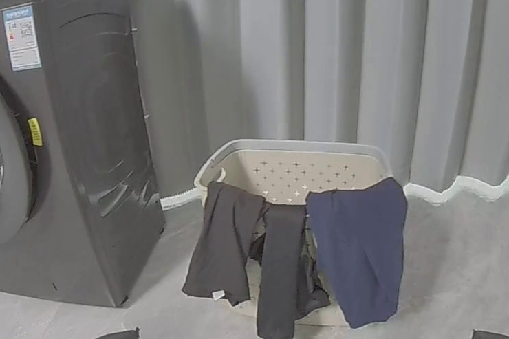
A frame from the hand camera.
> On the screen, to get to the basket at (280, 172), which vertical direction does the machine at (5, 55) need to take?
down
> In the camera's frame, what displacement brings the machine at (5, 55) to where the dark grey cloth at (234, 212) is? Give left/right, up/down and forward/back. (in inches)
right 16.5 in, down 11.1 in, forward 3.7 in
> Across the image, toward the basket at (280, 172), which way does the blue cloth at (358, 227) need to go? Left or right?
left
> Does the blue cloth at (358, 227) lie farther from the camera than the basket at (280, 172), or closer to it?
closer
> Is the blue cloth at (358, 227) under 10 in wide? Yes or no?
yes
